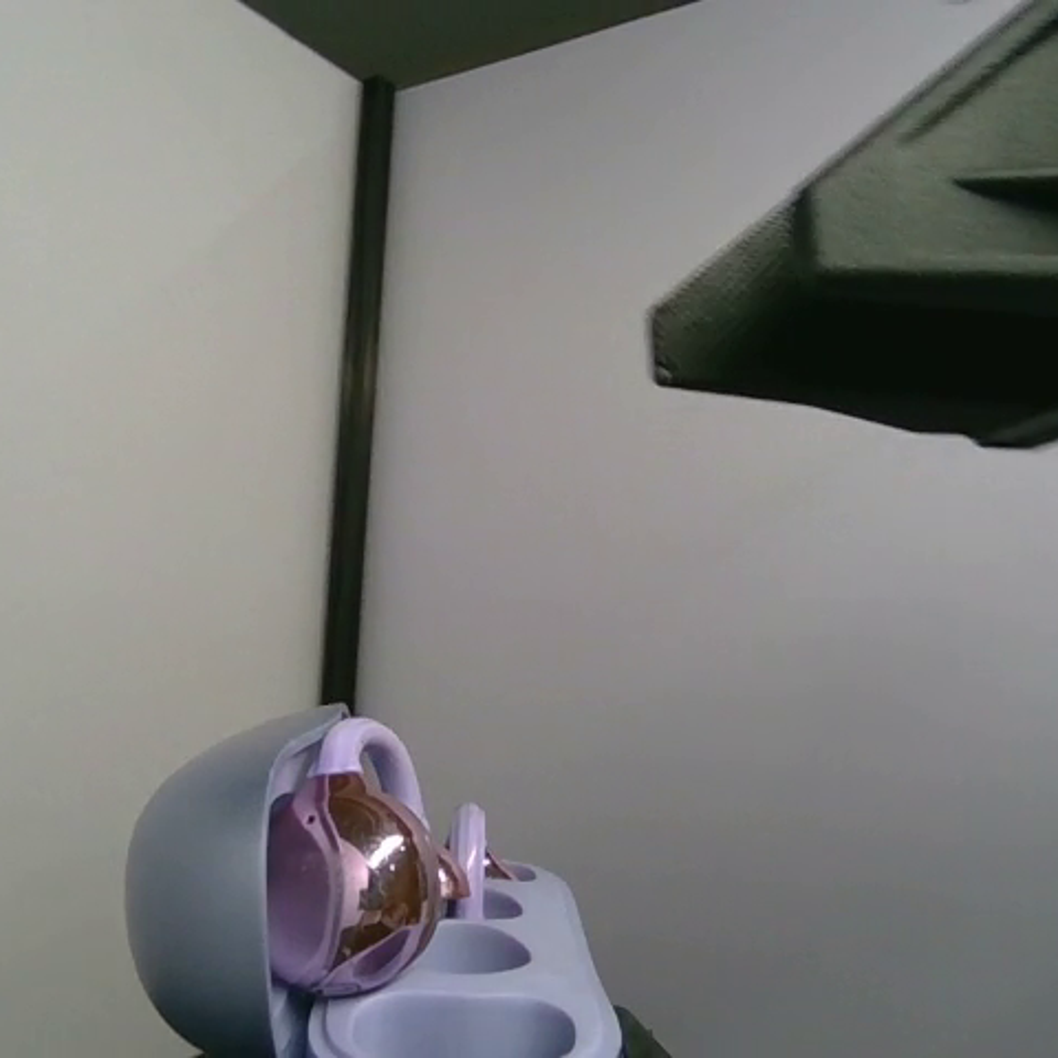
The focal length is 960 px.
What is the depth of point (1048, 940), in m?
0.596
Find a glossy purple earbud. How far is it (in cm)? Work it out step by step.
Location: (364, 882)
Edge pixels: (302, 781), (393, 977)
Size in the image = √((393 − 302)² + (977 − 781)²) = 216 px
Physical size ≈ 1.8 cm
Depth = focal length × physical size / size in the image = 960 × 1.8 / 216 = 8.0 cm
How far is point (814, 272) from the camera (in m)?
0.118
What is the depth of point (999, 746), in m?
0.618
